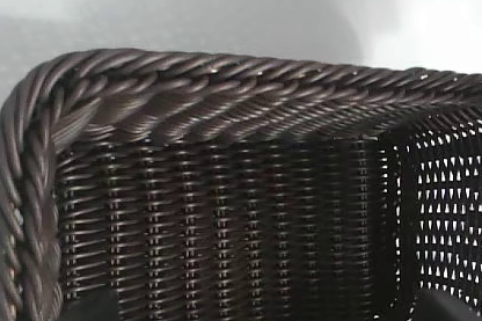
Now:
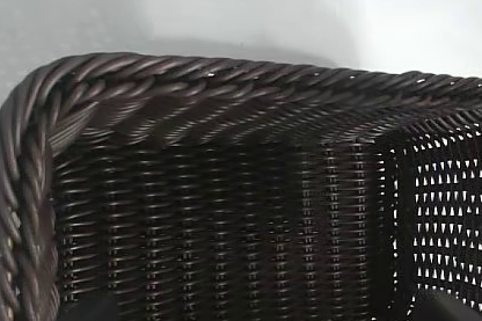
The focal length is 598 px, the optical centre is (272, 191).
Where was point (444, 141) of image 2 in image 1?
[447, 138]
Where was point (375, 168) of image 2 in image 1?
[378, 165]
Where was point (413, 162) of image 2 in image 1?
[415, 159]
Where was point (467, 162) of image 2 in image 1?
[470, 159]
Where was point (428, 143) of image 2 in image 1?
[431, 140]
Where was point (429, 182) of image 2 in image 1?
[432, 179]
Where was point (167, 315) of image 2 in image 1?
[170, 313]
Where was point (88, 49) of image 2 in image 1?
[91, 44]
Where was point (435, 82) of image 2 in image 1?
[438, 79]
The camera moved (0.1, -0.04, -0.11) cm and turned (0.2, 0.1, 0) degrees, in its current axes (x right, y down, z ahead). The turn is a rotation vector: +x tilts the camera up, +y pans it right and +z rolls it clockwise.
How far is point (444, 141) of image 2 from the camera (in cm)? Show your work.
Same point in image 1: (447, 138)
Lens distortion: small
Without the rotation = (447, 138) rotated by (-0.2, -0.1, 0) degrees = (446, 140)
Shift in x = 446 − 444 = 2 px, too small to triangulate
Estimated depth ≈ 34.2 cm
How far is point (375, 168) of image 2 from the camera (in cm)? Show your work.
Same point in image 1: (378, 165)
Lens distortion: small
Without the rotation = (378, 165) rotated by (-0.2, -0.1, 0) degrees = (377, 167)
Shift in x = 377 − 375 = 2 px, too small to triangulate
Estimated depth ≈ 37.2 cm
